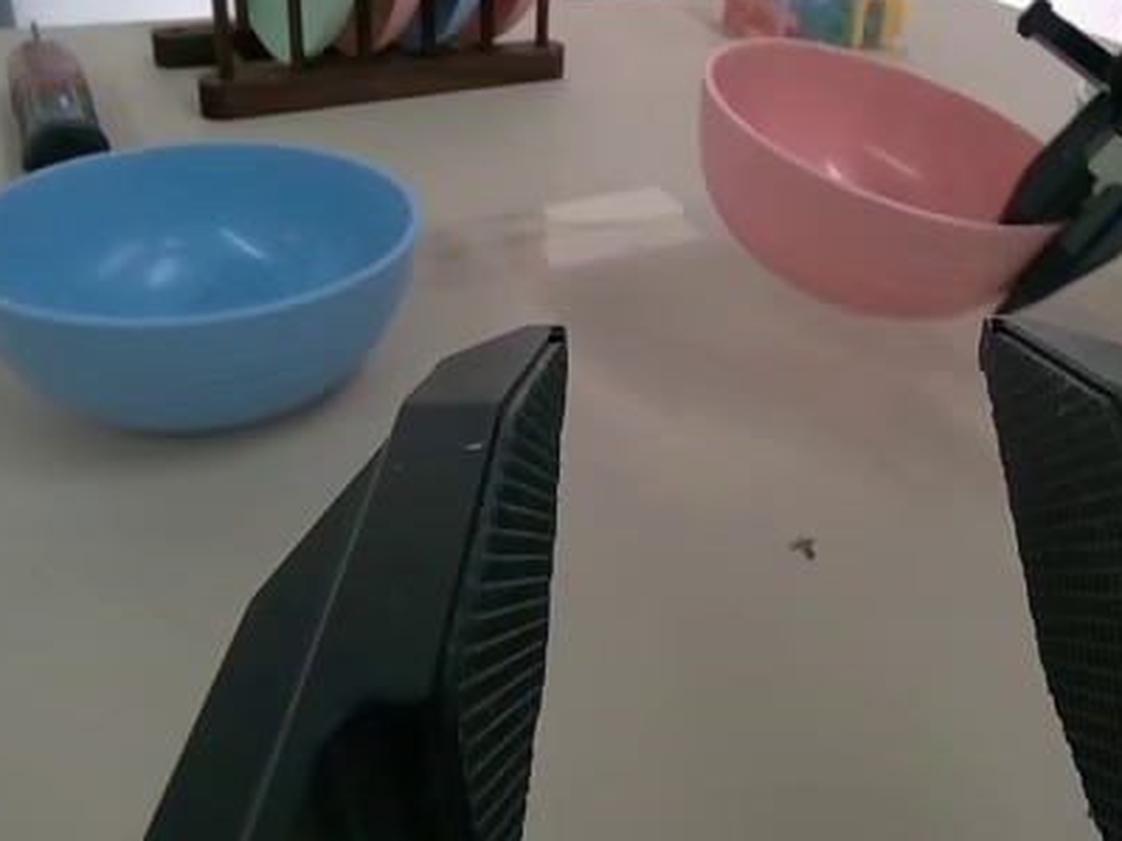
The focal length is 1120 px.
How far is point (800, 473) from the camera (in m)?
0.343
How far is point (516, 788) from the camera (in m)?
0.074
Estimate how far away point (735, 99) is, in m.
0.438
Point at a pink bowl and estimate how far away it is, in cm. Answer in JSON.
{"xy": [898, 215], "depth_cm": 34.8}
